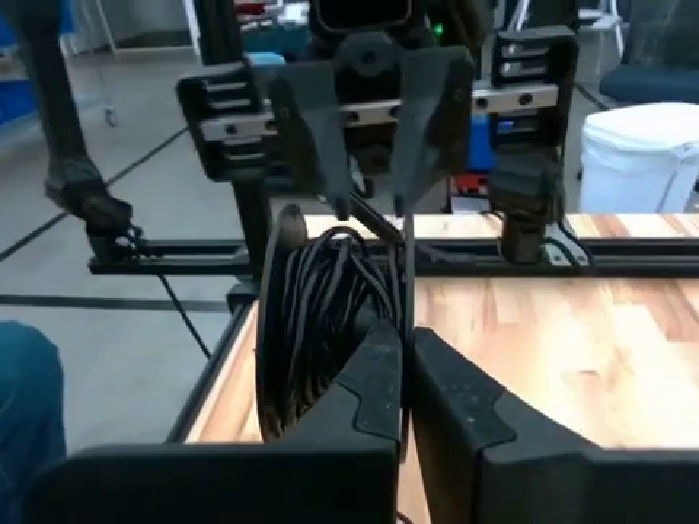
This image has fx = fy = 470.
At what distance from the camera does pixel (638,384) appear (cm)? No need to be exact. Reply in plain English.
The distance between the lens and pixel (638,384) is 46 cm.

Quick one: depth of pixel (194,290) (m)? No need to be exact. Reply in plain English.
The depth of pixel (194,290) is 2.02 m.

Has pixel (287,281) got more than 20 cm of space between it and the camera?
No.

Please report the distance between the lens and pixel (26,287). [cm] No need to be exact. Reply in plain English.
Looking through the camera, pixel (26,287) is about 217 cm away.

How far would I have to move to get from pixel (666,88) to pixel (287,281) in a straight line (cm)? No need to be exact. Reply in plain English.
Between pixel (666,88) and pixel (287,281), the distance is 270 cm.

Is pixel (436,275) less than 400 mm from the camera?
No.

